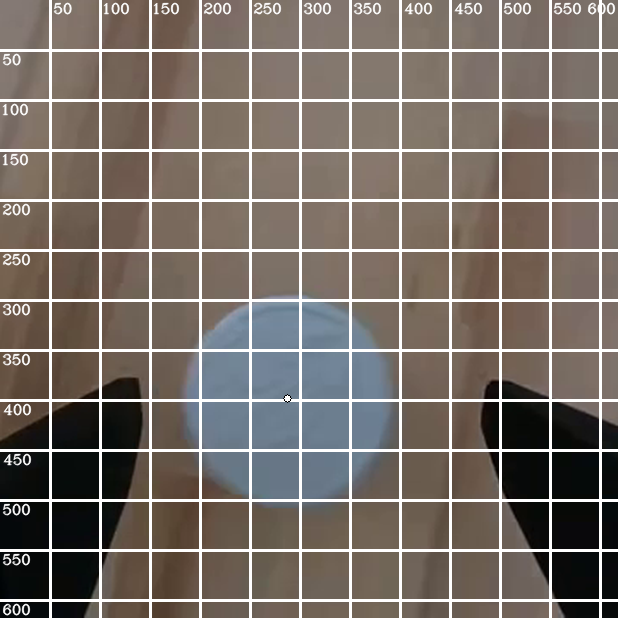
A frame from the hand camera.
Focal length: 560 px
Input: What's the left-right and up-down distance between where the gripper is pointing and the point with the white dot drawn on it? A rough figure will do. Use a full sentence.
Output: Aiming the tool tip at the point with the white dot drawn on it without moving forward requires 7 mm left and 7 mm up.
